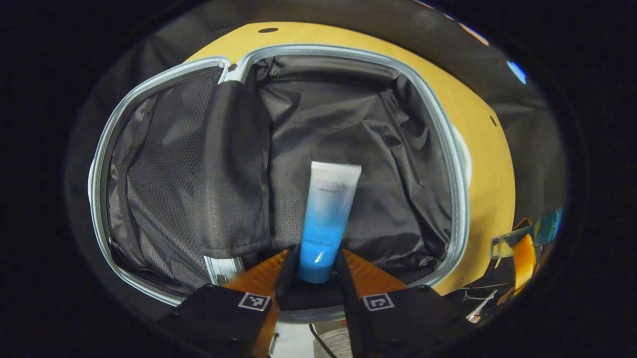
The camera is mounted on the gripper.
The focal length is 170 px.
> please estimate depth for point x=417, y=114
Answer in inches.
7.0
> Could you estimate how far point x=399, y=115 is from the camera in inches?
8.1
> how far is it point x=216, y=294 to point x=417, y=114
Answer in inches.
10.8
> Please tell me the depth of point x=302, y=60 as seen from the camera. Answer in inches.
6.0
